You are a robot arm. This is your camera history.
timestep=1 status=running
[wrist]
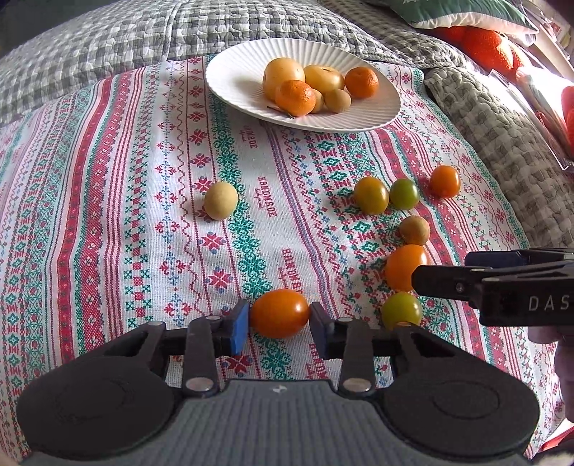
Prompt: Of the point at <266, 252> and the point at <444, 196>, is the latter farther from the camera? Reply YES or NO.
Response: YES

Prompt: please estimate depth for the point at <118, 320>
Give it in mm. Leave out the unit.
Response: 148

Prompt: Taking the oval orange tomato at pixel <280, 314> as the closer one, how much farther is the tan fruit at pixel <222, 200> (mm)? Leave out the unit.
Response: 44

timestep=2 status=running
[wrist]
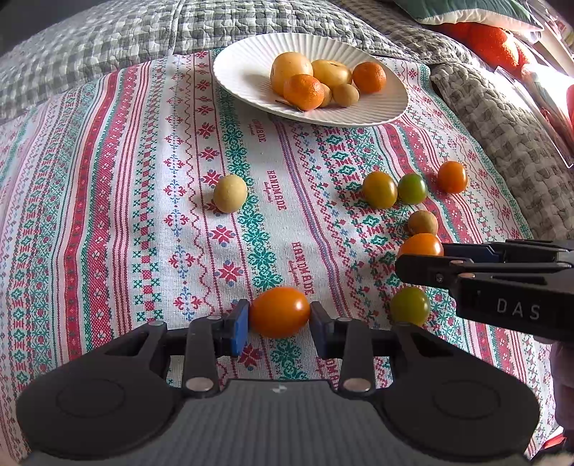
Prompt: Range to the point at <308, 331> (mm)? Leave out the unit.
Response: 162

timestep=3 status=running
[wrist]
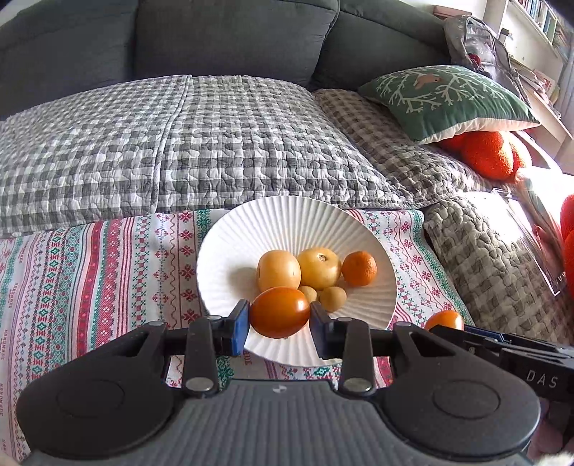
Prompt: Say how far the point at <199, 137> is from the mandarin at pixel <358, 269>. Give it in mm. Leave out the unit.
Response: 294

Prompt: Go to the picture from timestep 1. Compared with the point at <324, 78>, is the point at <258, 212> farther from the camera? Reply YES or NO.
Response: NO

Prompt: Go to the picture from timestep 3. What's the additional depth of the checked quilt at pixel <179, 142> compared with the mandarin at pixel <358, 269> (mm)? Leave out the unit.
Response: 90

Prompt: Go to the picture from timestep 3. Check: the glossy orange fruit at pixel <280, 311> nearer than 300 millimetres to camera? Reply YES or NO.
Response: YES

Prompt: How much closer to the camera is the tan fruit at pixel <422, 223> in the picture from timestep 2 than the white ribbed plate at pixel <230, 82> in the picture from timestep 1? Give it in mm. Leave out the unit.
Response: 48

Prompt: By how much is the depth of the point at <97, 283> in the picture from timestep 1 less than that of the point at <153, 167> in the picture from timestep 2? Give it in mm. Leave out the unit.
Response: 42

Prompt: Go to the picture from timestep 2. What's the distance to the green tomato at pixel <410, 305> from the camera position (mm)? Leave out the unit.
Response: 156

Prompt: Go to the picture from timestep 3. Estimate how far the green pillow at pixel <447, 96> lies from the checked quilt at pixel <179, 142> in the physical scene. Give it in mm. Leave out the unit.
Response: 507

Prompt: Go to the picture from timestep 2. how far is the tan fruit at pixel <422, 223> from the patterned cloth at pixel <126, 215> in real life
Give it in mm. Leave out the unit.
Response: 229

